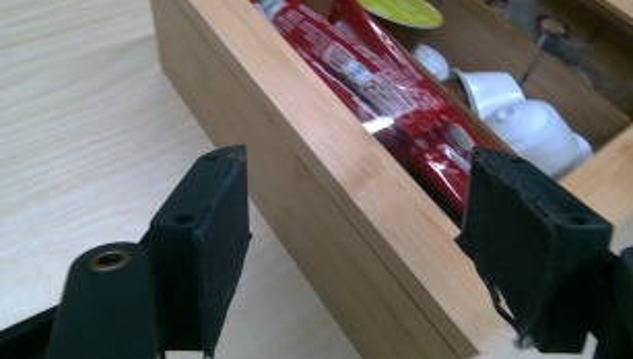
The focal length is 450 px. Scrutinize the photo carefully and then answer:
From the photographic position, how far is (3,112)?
0.249 meters

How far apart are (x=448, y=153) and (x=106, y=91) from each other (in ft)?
0.668

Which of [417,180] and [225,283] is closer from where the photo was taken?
[225,283]

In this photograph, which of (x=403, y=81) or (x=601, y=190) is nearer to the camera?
(x=601, y=190)

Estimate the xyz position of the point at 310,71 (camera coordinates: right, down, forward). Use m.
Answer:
(-0.002, -0.043, 0.177)

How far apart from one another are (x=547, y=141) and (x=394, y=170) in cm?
8.0

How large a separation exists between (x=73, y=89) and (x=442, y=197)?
22.1 centimetres

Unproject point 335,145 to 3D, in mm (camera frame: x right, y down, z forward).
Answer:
(7, -12, 158)

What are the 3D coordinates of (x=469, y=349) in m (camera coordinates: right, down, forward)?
(0.044, 0.049, 0.129)

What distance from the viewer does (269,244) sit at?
0.228m

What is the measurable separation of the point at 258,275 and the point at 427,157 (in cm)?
9.9

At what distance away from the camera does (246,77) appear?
17.6cm

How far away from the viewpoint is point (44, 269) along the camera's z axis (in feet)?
0.676

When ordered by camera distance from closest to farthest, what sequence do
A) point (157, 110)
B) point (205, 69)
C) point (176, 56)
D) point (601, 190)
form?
1. point (601, 190)
2. point (205, 69)
3. point (176, 56)
4. point (157, 110)

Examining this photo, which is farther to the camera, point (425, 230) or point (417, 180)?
point (417, 180)

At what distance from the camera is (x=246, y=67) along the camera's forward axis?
0.175m

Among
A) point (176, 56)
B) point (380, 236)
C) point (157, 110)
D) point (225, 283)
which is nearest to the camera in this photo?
point (225, 283)

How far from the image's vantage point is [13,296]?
0.198 m

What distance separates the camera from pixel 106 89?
26.7 cm

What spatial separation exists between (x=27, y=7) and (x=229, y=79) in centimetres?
20.1

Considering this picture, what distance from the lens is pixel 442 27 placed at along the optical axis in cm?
27.0

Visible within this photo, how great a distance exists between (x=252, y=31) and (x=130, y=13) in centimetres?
16.7

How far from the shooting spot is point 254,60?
0.177 m
